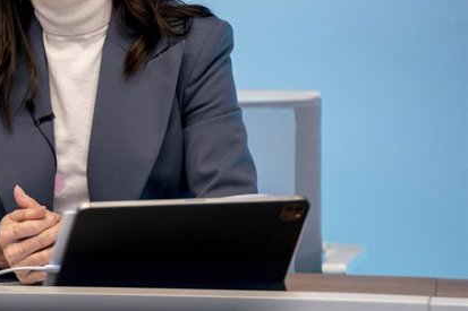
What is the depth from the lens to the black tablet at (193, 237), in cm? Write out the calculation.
Edges: (58, 238), (298, 243)
Physical span across the line of sight ≈ 27.3 cm
Apparent span = √((298 − 58)² + (243 − 238)²) = 240 px
Focal length ≈ 4690 px
Distance from the camera = focal length × physical span / apparent span = 4690 × 27.3 / 240 = 533.5 cm
